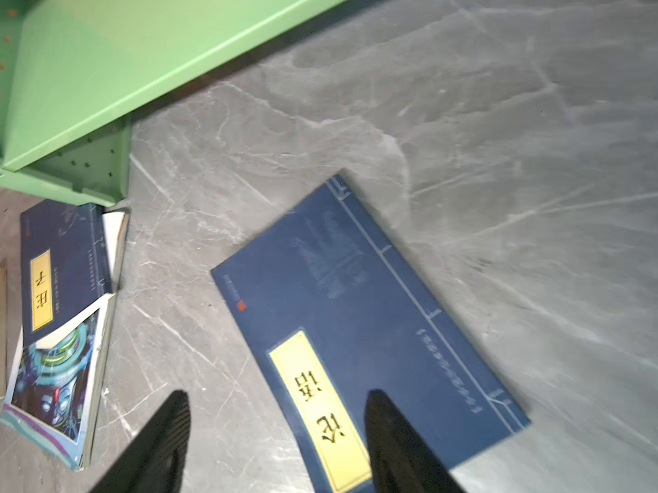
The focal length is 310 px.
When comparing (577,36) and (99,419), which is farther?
(99,419)

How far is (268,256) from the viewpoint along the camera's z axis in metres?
0.249

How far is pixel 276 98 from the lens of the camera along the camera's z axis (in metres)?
0.291

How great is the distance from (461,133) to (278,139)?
0.149 m

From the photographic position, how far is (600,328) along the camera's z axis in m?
0.199

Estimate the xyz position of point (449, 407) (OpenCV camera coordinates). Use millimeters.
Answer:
(69, 89, 205)

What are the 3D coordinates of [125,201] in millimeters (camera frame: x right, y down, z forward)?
(-251, -52, 342)

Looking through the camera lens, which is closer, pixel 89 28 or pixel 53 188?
pixel 89 28

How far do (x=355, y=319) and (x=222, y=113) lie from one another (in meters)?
0.239

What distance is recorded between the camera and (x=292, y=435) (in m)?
0.243

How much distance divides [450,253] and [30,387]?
0.504m

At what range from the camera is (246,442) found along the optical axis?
25.2 centimetres

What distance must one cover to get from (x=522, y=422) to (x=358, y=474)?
0.098m

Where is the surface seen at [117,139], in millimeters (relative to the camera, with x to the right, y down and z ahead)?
(-274, -129, 353)

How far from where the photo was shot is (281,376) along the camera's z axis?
23.2 centimetres

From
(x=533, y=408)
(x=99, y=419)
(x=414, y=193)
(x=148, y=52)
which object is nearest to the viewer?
(x=148, y=52)

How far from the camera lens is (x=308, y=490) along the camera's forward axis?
0.234 metres

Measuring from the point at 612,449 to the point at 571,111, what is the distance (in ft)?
0.582

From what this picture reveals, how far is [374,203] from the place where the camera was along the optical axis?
9.78 inches

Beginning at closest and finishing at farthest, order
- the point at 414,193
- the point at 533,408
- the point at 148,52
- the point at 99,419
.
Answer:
1. the point at 148,52
2. the point at 533,408
3. the point at 414,193
4. the point at 99,419

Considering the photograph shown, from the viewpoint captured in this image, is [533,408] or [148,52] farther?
[533,408]

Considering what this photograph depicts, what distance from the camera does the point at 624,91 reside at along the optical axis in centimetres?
21.1

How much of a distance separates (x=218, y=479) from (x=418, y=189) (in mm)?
270
